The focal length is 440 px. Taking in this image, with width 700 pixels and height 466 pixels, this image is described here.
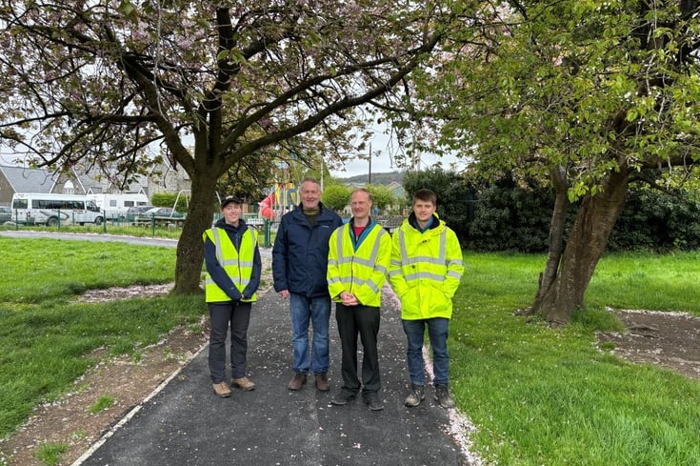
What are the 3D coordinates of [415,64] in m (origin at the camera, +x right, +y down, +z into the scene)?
(1.00, -2.56, 6.72)

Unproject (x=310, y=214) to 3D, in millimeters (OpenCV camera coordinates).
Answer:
(-402, -182, 4462)

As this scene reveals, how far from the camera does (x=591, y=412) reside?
375 centimetres

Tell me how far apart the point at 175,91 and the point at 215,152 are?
4.22ft

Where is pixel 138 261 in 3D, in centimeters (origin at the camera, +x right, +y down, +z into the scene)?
(-677, 91, 1422)

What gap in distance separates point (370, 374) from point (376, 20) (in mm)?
5751

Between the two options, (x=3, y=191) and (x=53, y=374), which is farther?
(x=3, y=191)

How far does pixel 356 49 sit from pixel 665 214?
16.1m

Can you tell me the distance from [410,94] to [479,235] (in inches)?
487

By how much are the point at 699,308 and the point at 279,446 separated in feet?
31.5

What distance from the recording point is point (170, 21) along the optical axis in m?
5.43

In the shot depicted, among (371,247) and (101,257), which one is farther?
(101,257)

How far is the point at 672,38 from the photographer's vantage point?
4.14 m

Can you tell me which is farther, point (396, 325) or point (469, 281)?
point (469, 281)

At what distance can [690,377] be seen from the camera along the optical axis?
4986 millimetres

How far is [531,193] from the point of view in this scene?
58.9 feet

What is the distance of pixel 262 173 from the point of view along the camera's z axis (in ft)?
41.6

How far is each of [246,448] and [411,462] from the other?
4.02ft

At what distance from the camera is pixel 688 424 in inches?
139

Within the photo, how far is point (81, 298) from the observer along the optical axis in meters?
9.07

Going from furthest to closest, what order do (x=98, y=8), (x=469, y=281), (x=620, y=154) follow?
(x=469, y=281)
(x=98, y=8)
(x=620, y=154)

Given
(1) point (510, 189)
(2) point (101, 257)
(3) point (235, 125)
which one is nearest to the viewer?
(3) point (235, 125)

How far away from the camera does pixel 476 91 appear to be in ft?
19.3
